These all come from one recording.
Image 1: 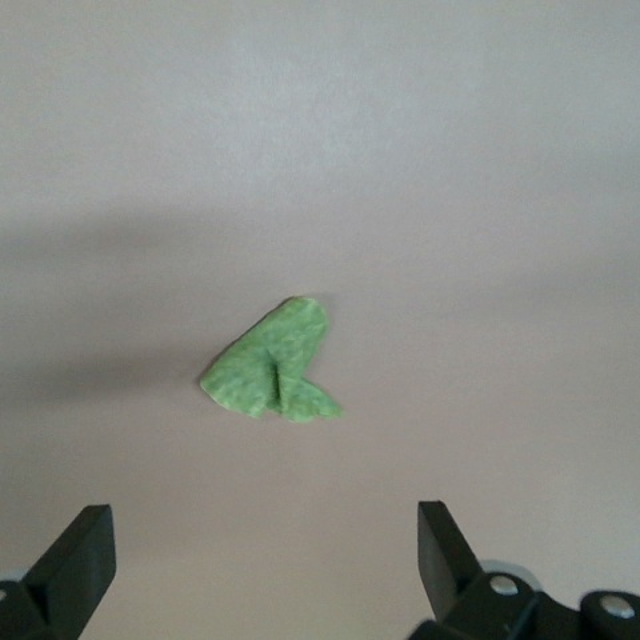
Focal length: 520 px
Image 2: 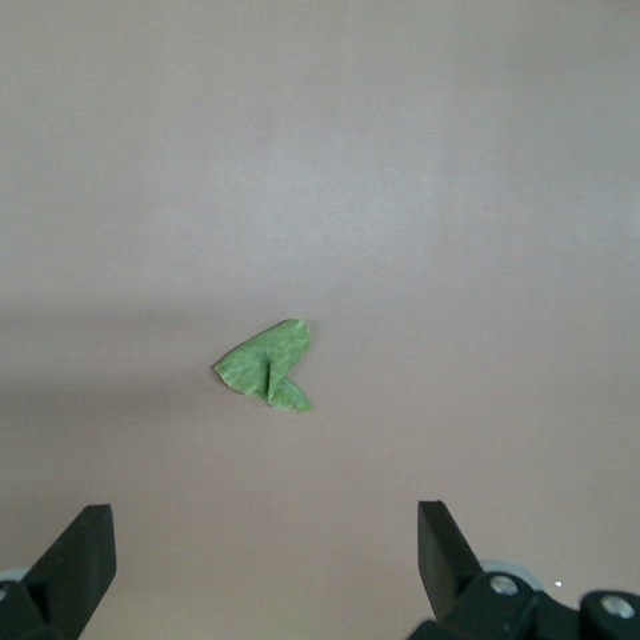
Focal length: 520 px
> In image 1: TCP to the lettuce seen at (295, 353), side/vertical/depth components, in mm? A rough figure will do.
Go 8 mm to the right, 4 mm up and 258 mm forward.
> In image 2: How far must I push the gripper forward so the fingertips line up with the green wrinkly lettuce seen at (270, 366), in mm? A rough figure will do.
The green wrinkly lettuce seen at (270, 366) is 436 mm ahead.
